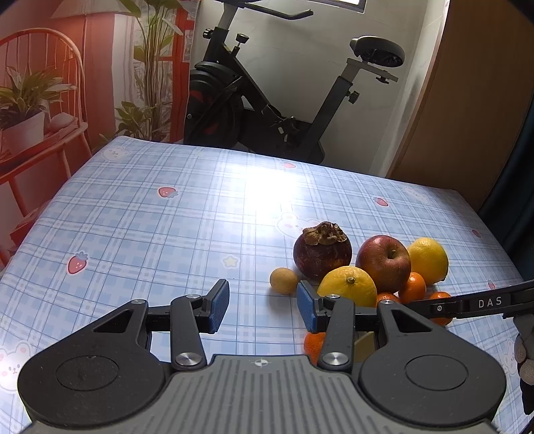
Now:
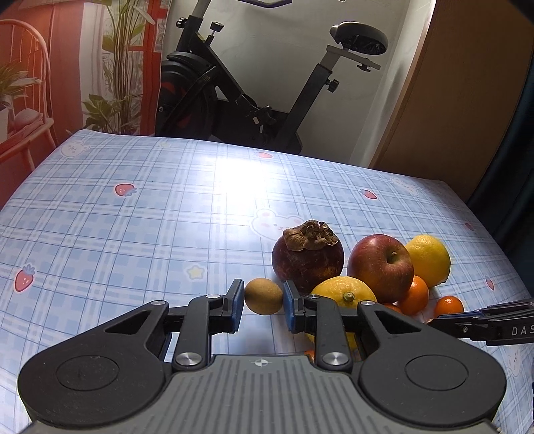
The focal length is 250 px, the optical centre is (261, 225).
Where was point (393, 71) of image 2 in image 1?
[410, 83]
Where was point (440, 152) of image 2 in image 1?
[453, 162]
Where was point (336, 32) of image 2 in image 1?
[355, 45]
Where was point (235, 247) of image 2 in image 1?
[263, 243]
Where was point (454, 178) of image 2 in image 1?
[465, 188]
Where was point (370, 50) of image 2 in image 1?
[388, 63]
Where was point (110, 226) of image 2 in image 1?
[156, 222]
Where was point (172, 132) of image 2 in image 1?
[199, 139]
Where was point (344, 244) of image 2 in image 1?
[354, 244]
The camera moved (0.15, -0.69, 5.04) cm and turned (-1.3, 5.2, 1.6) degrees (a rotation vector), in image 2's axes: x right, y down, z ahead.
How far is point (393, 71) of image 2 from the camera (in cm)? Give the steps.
In image 1: (410, 83)
Lens distortion: too large to triangulate
Depth ≈ 68.9 cm
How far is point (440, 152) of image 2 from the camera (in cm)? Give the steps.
In image 1: (453, 162)
Lens distortion: too large to triangulate
Depth ≈ 50.7 cm
